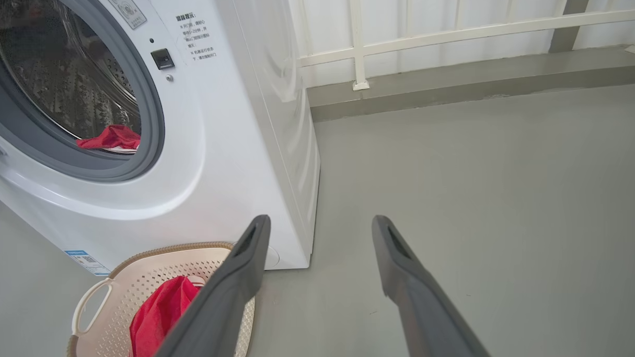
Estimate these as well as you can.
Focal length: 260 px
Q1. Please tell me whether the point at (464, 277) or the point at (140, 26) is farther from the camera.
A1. Out of the point at (464, 277) and the point at (140, 26), the one further from the camera is the point at (464, 277).

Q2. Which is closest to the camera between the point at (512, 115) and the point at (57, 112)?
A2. Depth-wise, of the point at (512, 115) and the point at (57, 112), the nearer is the point at (57, 112).

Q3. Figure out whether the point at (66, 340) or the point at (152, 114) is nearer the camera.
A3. In the comparison between the point at (152, 114) and the point at (66, 340), the closer to the camera is the point at (152, 114).

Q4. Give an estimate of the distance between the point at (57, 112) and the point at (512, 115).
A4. Between the point at (57, 112) and the point at (512, 115), the distance is 49.2 inches.

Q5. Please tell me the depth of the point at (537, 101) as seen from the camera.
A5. The point at (537, 101) is at a depth of 36.0 inches.

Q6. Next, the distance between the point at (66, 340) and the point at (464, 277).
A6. The distance separating the point at (66, 340) and the point at (464, 277) is roughly 34.2 inches.

